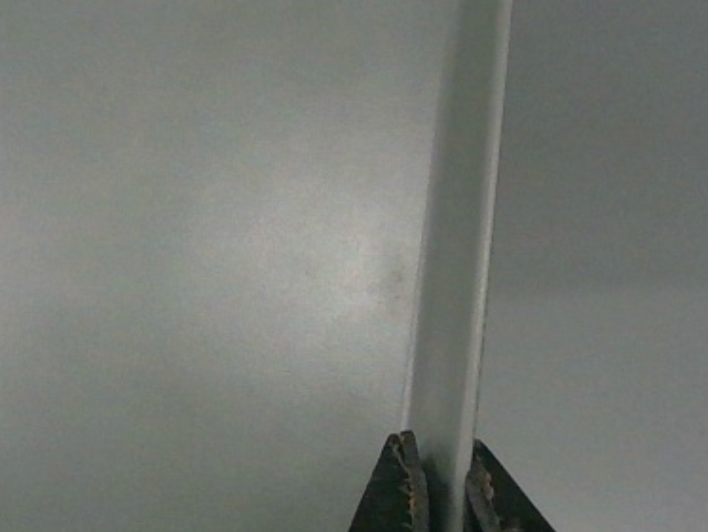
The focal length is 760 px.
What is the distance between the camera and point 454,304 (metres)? 0.105 m
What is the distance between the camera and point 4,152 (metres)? 0.126 m
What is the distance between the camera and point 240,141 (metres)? 0.124 m
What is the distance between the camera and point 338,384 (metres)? 0.109 m
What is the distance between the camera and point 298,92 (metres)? 0.126 m
